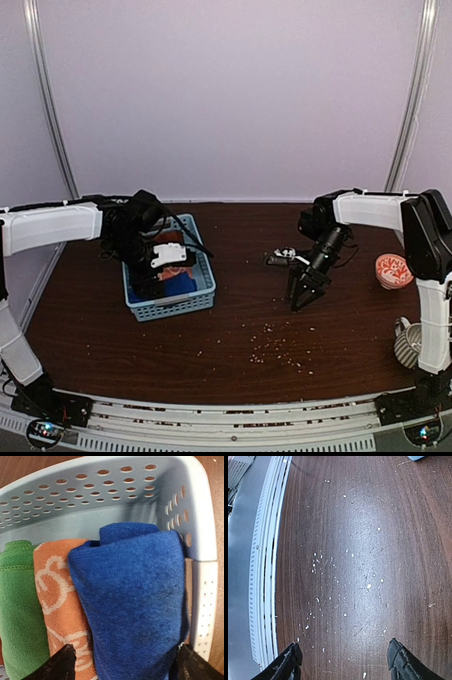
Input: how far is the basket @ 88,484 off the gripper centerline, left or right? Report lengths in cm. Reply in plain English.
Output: Roughly 2.8 centimeters left for the basket @ 88,484.
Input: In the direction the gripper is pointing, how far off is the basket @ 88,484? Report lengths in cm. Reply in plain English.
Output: 5.3 centimeters in the pointing direction.
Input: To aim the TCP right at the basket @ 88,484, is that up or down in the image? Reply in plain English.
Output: Nudge it up.
